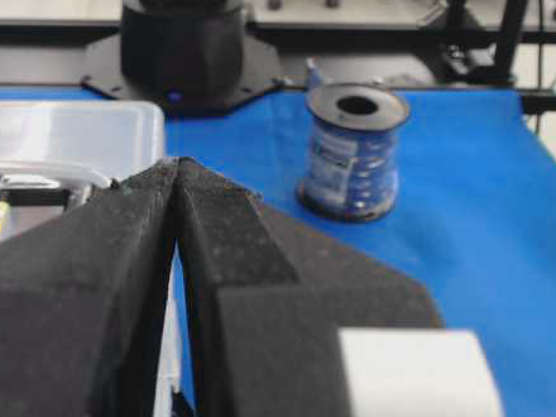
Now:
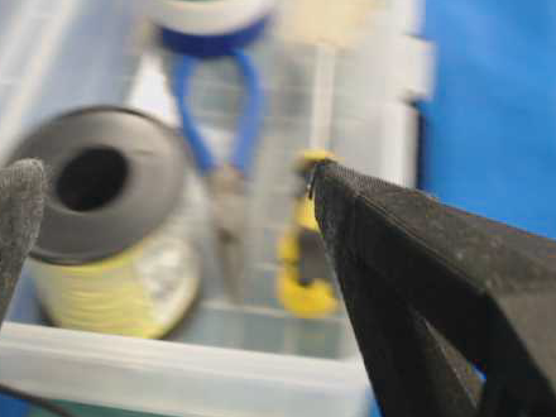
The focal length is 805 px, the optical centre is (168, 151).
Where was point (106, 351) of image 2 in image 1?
out of view
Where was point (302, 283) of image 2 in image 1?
out of view
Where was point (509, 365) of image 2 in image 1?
on the gripper
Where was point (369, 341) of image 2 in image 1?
on the gripper
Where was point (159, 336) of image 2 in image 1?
out of view
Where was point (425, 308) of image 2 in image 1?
on the gripper
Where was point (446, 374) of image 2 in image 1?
on the gripper
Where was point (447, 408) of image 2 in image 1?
on the gripper
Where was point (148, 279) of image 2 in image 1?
out of view
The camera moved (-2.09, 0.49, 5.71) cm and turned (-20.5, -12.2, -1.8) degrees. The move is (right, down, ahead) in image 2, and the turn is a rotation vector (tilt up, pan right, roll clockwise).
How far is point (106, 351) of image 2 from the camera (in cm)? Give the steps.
Same point in image 1: out of view, so can't triangulate
Depth ~ 29.5 cm
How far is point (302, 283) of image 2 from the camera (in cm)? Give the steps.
Same point in image 1: out of view, so can't triangulate
Depth ~ 35.1 cm
